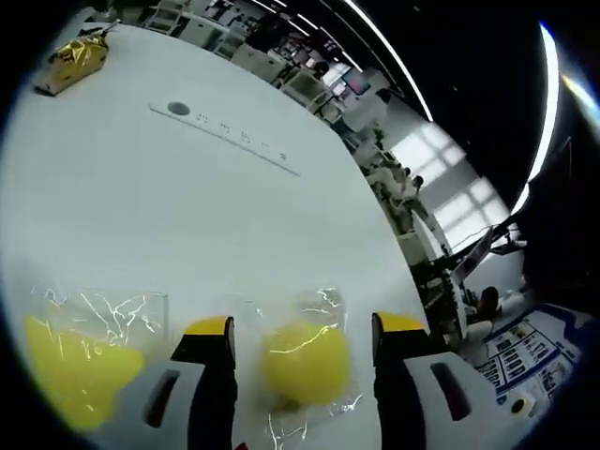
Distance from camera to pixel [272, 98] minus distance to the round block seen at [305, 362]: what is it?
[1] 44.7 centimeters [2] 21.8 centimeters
[1] 44.7 centimeters

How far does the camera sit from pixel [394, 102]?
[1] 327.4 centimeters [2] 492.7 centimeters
[2] 492.7 centimeters

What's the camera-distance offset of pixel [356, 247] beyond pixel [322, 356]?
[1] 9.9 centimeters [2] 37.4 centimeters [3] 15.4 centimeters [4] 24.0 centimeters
[4] 24.0 centimeters

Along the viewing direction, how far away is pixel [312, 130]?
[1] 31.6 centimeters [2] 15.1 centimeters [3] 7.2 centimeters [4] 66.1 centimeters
[4] 66.1 centimeters

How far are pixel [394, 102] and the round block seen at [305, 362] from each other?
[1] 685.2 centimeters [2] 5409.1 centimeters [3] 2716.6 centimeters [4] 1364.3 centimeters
[1] 685.2 centimeters

